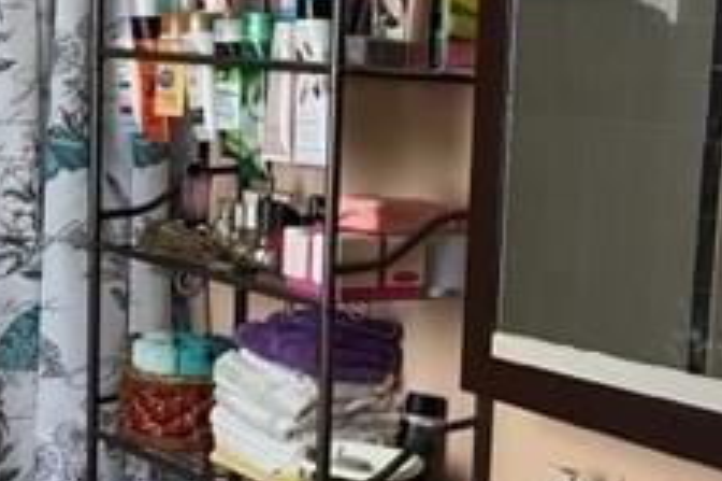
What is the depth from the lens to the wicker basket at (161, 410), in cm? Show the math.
Edges: (121, 408), (211, 408)
Physical span across the view ~ 12.0 cm
Span in the image = 211 - 121 = 90 px
Focal length ~ 1570 px
Depth = focal length * physical span / span in the image = 1570 * 12.0 / 90 = 209.3 cm
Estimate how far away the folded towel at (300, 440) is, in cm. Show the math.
Edges: (210, 436), (395, 445)
Physical span across the view ~ 22.1 cm
Span in the image = sqrt((395 - 210)**2 + (445 - 436)**2) = 185 px
Depth = focal length * physical span / span in the image = 1570 * 22.1 / 185 = 187.6 cm
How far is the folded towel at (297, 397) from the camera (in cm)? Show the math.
Edges: (212, 376), (389, 419)
Physical span across the view ~ 21.7 cm
Span in the image = sqrt((389 - 212)**2 + (419 - 376)**2) = 182 px
Depth = focal length * physical span / span in the image = 1570 * 21.7 / 182 = 187.2 cm
